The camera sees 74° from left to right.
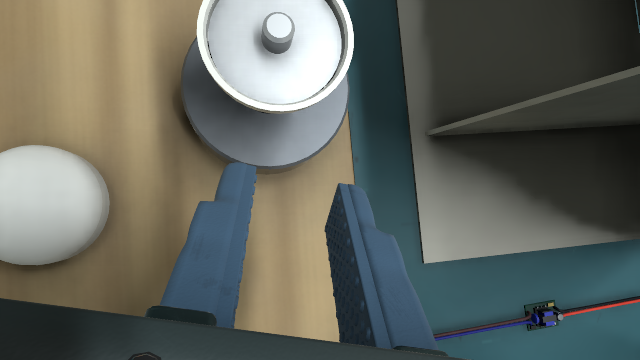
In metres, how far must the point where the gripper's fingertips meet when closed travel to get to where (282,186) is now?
0.100

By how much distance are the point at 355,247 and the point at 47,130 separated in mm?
202

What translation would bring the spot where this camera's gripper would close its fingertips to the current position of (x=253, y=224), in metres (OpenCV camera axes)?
(-0.029, 0.019, 0.095)

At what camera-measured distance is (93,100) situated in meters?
0.237

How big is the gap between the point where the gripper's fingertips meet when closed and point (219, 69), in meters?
0.057

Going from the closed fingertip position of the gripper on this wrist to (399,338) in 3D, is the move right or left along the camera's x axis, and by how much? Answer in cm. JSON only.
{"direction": "right", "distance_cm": 2.6}

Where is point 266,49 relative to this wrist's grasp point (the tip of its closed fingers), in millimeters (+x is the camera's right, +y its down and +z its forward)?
(-11, -58, 14)

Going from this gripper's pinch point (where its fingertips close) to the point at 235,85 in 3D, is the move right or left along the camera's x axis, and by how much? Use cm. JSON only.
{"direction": "left", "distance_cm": 2.2}

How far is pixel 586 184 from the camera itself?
29.9 centimetres

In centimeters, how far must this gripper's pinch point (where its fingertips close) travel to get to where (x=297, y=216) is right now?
10.1

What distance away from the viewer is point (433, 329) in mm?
273

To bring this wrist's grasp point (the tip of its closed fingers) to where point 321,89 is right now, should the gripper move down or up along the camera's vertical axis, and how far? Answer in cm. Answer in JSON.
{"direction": "up", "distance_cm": 4.3}

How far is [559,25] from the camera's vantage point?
1.006ft

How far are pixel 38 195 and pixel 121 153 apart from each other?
2.13 inches

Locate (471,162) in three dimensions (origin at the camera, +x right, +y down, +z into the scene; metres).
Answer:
(0.102, -0.012, 0.285)

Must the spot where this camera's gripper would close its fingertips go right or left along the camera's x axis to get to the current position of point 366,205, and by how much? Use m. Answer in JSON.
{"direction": "right", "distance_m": 0.025}

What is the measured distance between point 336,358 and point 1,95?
251mm

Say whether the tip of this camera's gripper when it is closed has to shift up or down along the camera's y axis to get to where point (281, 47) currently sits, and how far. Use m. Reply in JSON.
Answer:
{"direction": "up", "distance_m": 0.057}

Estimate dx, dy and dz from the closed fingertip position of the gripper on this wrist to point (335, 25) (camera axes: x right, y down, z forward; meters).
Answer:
(0.016, -0.069, 0.020)

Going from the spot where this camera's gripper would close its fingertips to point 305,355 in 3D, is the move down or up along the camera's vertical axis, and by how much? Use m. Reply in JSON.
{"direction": "down", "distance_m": 0.019}
